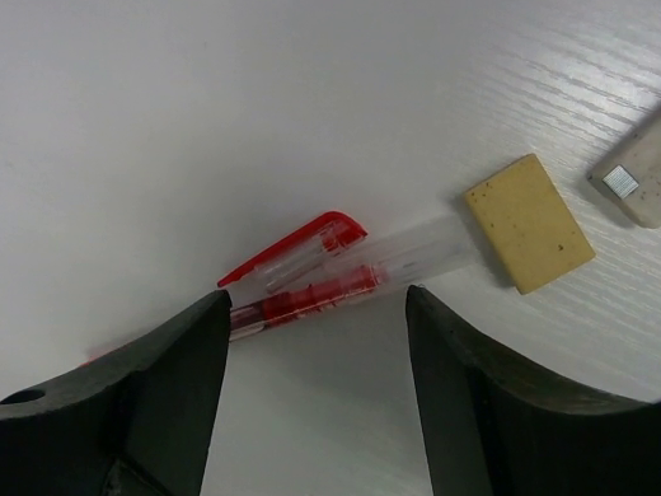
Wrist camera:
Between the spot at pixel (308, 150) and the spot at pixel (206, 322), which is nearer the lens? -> the spot at pixel (206, 322)
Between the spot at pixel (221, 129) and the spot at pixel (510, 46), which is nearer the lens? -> the spot at pixel (510, 46)
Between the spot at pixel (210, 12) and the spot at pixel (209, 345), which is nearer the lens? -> the spot at pixel (209, 345)
